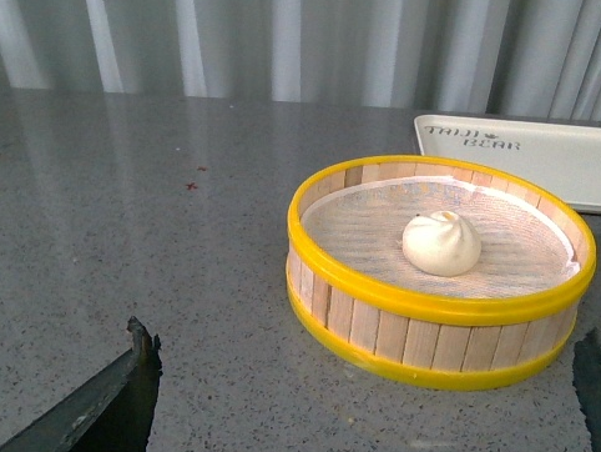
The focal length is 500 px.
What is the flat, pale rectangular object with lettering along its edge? It is a tray bearing the words "TAIJI BEAR".
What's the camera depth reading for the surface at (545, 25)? 71.9 cm.
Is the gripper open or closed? The gripper is open.
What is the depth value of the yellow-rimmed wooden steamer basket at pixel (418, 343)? 28.0 cm.
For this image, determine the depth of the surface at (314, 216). 39.6 cm.
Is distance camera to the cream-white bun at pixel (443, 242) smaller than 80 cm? Yes.
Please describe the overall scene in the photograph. A round wooden steamer basket with yellow rims stands on a speckled grey surface, holding a single pale bun on a woven liner. A white tray lies behind it, and a pale grey curtain or corrugated panel forms the background. Dark gripper fingers are visible at the lower left and right edges.
